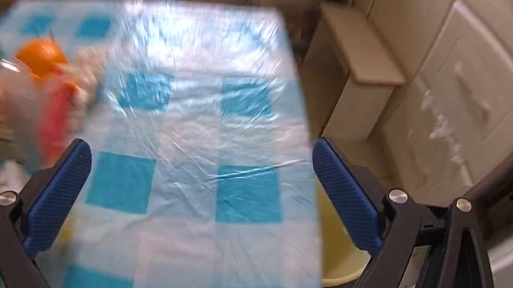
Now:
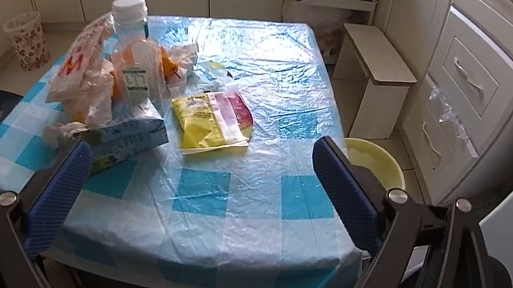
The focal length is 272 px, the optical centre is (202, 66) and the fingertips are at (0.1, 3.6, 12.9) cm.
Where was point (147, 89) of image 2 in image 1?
[14, 141]
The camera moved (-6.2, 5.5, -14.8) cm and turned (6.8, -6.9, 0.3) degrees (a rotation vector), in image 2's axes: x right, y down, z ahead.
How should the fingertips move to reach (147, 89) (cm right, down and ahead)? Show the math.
Same point in image 1: (14, 141)
Lens distortion: too large to triangulate
Estimated depth ~ 33.5 cm
Right of the camera = (x - centre x) * depth / focal length = (147 - 202) * 33.5 / 272 = -6.8 cm
Down from the camera = (y - centre y) * depth / focal length = (89 - 66) * 33.5 / 272 = 2.8 cm
Offset = (right, down, depth) - fingertips = (-6.8, 2.8, 33.5) - (0.1, 3.6, 12.9) = (-6.9, -0.8, 20.6) cm
Between the fingers? no
